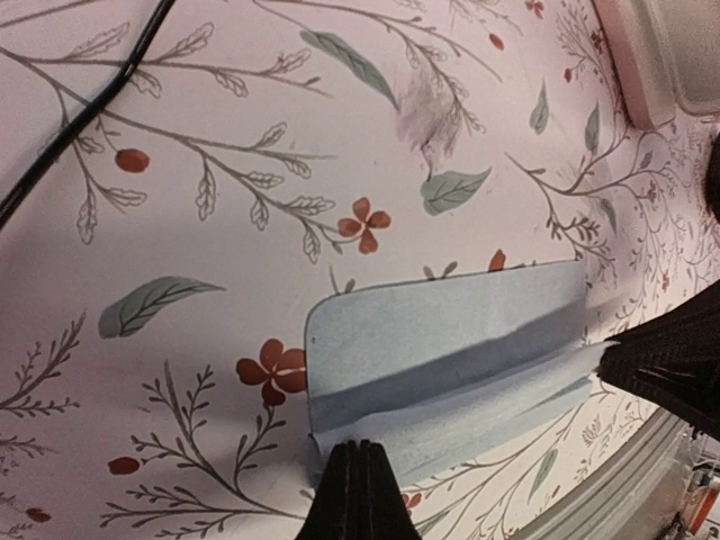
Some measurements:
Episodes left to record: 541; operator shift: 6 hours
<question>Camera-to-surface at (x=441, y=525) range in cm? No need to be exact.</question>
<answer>13</answer>
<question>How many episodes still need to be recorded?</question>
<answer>There are 541 episodes left to record.</answer>
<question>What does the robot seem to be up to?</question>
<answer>Folding or unfolding a cloth</answer>
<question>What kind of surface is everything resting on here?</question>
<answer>A white surface with a floral print</answer>
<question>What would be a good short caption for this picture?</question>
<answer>Robot gripper handling pale blue cloth</answer>
